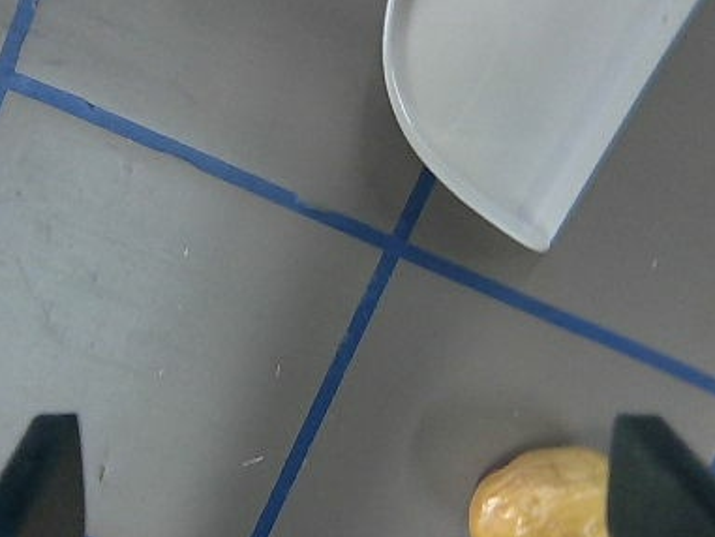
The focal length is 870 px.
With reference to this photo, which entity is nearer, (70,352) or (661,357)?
(70,352)

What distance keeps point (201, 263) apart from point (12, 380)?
0.416ft

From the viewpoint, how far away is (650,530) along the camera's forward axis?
0.133 metres

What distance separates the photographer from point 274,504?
1.681 feet

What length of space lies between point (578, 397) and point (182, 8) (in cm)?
32.2

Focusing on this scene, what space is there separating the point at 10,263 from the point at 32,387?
72mm

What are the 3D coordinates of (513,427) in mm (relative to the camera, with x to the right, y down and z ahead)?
(91, 93, 528)

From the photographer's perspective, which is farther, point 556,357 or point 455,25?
point 556,357

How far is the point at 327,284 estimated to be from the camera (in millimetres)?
501

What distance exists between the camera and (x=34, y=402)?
485mm

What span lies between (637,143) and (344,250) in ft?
0.593

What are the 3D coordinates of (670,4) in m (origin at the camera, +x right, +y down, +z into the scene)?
(0.172, -0.145, 0.490)

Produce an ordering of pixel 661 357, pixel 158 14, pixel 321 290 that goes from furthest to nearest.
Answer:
1. pixel 661 357
2. pixel 321 290
3. pixel 158 14

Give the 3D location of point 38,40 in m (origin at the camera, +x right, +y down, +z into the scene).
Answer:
(-0.175, -0.125, 0.460)

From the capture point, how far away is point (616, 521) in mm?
145

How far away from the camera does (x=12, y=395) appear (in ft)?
1.585

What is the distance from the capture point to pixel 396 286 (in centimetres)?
50.6

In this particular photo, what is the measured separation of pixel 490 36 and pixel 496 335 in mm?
170

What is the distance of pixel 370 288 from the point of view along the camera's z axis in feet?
1.654

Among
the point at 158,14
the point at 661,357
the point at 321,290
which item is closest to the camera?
the point at 158,14

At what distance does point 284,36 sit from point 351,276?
0.141 meters

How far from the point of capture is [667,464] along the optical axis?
0.423 ft

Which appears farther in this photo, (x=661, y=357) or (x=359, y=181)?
(x=661, y=357)
